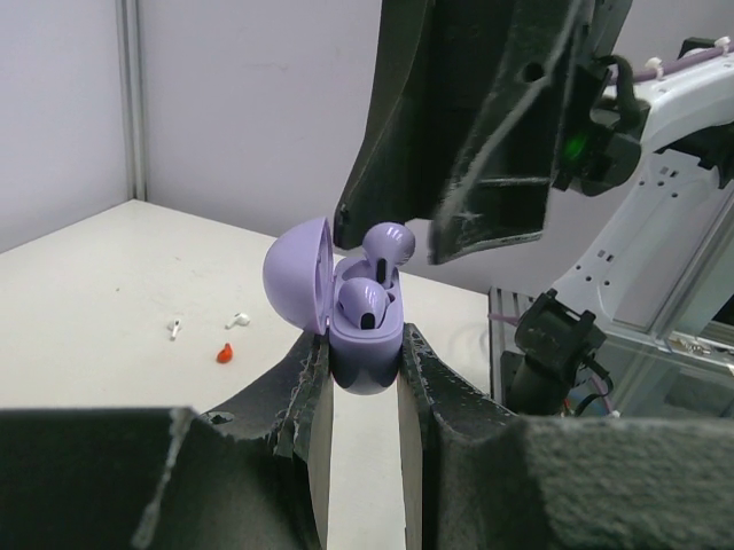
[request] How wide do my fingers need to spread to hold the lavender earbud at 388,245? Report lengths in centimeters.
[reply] Around 1.4cm
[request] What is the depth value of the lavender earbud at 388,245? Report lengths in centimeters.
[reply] Around 13.3cm
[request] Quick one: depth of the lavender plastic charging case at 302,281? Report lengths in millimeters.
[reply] Around 115mm
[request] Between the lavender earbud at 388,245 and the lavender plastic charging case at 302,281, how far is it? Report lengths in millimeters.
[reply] Around 31mm
